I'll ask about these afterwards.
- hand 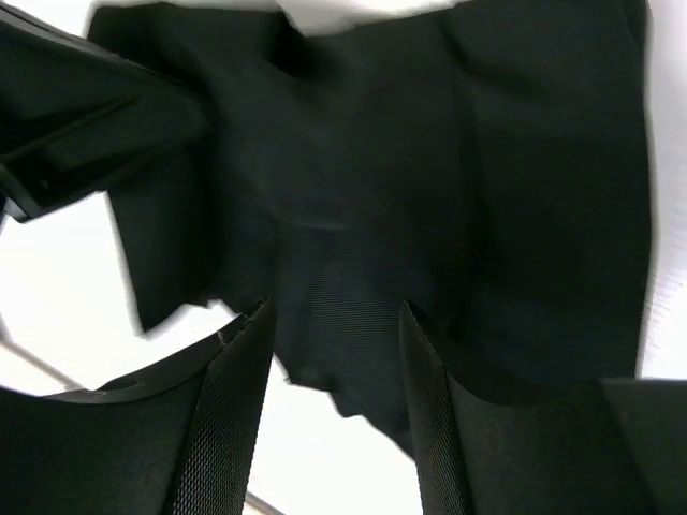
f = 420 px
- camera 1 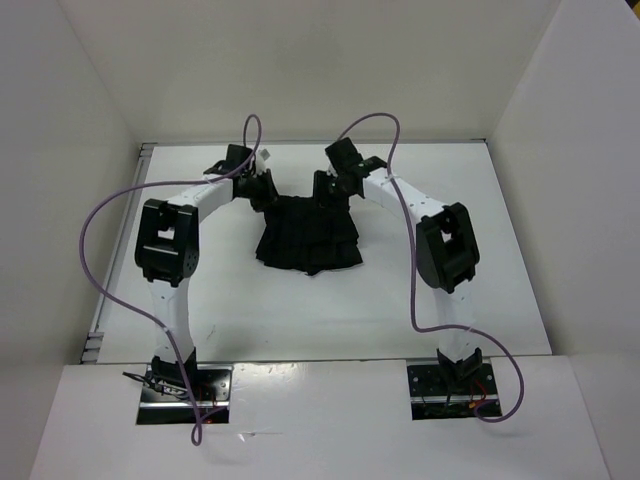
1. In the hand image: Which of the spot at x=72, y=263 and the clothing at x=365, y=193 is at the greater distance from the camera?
spot at x=72, y=263
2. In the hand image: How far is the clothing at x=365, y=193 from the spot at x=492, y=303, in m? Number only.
0.076
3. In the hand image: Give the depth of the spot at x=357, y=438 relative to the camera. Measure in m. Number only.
0.307
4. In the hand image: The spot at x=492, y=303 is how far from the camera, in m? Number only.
0.192
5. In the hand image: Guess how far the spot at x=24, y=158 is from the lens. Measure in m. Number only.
0.148
